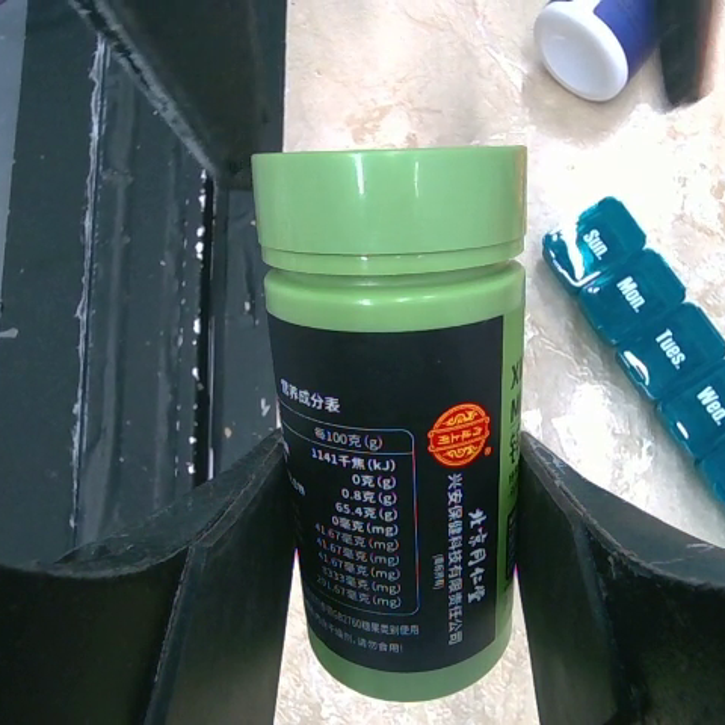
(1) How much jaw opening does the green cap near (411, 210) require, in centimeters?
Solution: ~1.8 cm
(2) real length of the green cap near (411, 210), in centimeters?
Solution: ~4.5 cm
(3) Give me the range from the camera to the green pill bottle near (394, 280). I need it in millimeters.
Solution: ~93 mm
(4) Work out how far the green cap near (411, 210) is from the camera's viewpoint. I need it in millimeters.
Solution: ~88 mm
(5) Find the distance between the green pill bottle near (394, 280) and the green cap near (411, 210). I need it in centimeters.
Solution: ~1.1 cm
